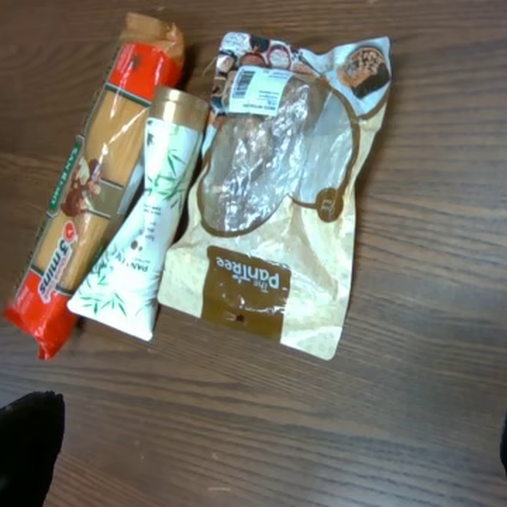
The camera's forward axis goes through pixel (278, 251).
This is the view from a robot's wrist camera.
Relative to the point where the closed fingertips meet, find the position of the long orange spaghetti pack along the camera axes x right, y down, z forward. Give the answer in millimetres.
(-139, -90, 262)

How far is the pasta packet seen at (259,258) from the closed-fingertip point along each camera axis (x right, y down, z forward)? Report x, y, z in millimetres, measured from the fingertips.
(-14, -30, 249)

